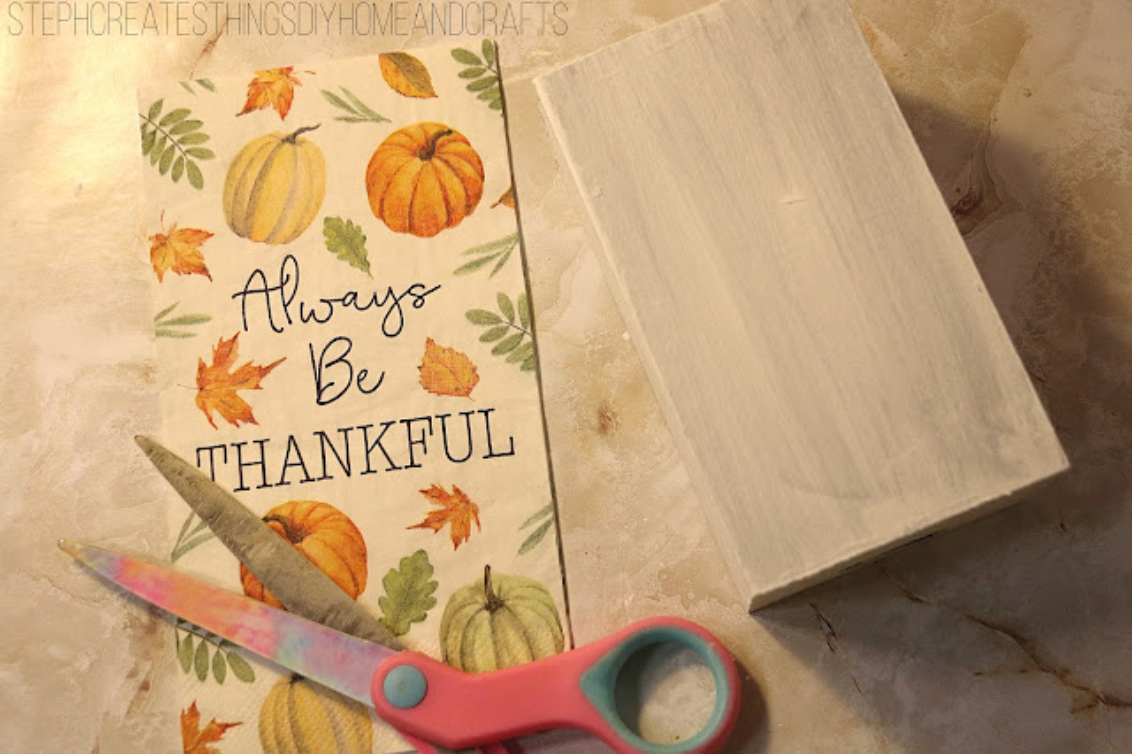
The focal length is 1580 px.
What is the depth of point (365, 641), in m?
0.454
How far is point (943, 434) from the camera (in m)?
0.426
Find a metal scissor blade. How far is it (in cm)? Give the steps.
Pixel: (246, 622)
Edge pixels: (59, 544), (370, 675)
Size in the image = √((370 − 59)² + (675 − 544)²) = 337 px
Physical size ≈ 9.8 cm
Depth = focal length × physical size / size in the image = 1580 × 9.8 / 337 = 45.9 cm
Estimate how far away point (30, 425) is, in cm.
49.3
